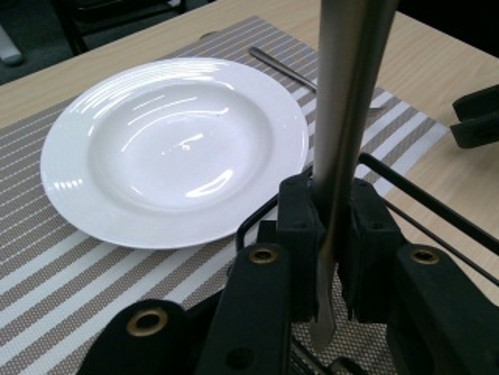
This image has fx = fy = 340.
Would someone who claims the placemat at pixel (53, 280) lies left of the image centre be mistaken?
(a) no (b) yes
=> (a)
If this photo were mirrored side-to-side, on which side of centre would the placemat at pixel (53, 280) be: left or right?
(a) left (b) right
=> (b)
